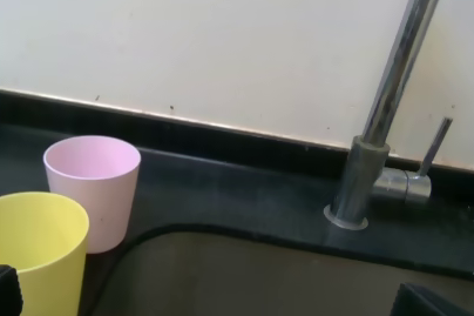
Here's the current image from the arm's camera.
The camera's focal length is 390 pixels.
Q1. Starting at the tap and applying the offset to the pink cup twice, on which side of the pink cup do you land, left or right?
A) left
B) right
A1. A

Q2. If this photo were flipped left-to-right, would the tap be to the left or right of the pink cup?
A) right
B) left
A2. B

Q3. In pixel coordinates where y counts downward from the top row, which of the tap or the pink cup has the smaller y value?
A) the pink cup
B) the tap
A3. B

